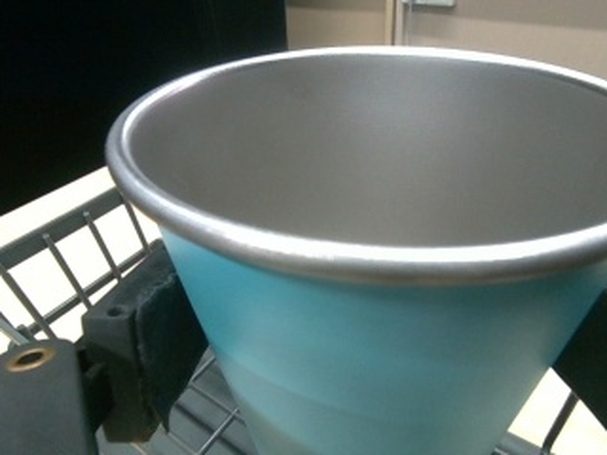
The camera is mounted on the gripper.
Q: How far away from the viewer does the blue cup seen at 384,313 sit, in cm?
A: ~4.4 cm
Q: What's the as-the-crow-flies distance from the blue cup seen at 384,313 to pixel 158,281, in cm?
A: ~4.6 cm
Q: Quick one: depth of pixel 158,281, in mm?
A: ~74 mm
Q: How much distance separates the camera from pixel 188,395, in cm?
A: ~20.3 cm
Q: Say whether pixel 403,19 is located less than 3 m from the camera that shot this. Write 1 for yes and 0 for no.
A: 1
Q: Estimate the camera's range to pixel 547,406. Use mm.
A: ~203 mm
